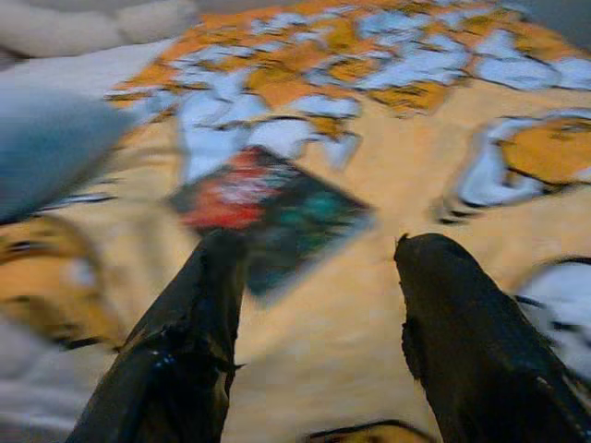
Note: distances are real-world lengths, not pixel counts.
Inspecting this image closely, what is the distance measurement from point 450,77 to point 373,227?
0.364 metres

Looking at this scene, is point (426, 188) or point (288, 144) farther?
point (288, 144)

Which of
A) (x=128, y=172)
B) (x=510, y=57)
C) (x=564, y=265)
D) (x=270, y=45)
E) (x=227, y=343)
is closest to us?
(x=227, y=343)

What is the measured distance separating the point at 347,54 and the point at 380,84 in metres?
0.214

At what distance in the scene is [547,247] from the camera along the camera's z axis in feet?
0.978

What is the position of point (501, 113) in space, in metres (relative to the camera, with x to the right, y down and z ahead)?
(0.250, -0.128, 0.455)

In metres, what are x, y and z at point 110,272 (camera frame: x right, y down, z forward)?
(-0.155, 0.045, 0.317)

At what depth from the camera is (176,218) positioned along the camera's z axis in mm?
385

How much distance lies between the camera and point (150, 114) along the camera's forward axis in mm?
652

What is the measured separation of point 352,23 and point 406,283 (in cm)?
93.1

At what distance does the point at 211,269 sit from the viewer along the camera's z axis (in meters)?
0.078

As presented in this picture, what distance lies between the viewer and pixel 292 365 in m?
0.273

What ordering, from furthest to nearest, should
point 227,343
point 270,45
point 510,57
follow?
point 270,45 > point 510,57 > point 227,343

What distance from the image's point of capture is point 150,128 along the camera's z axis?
604mm

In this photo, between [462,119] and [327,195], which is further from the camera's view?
[462,119]

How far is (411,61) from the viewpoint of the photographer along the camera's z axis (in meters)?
0.660

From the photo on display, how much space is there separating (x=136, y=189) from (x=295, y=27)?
802mm

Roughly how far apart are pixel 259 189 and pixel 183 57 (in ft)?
2.313

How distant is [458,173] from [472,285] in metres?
0.329

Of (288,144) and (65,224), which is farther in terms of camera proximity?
(288,144)

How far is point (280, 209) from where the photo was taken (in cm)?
36.9

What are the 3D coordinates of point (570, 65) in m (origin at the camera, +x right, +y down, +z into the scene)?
(0.394, -0.220, 0.541)

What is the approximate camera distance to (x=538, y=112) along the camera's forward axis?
1.453ft
